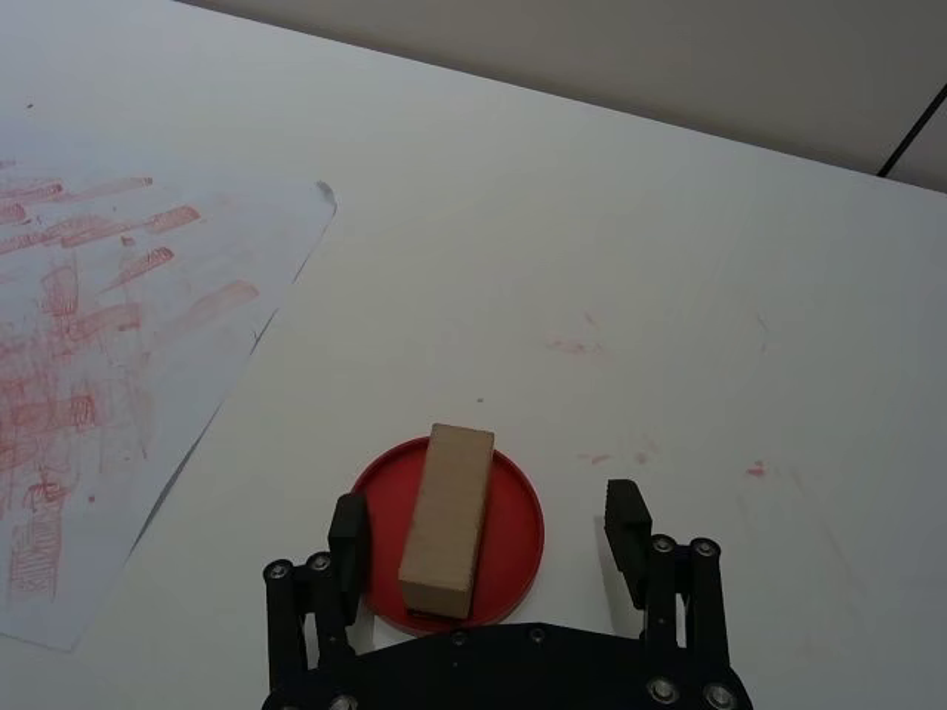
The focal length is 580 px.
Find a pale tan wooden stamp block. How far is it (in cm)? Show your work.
Pixel: (447, 518)
Opposite edges: (430, 612), (461, 427)
Apparent size = sqrt((461 - 430)**2 + (612 - 427)**2) = 188 px
True size ~ 5.4 cm
Depth = focal length * true size / apparent size = 580 * 5.4 / 188 = 16.7 cm
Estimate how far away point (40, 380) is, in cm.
21.7
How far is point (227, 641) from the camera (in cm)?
17.0
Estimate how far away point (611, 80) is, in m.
0.34
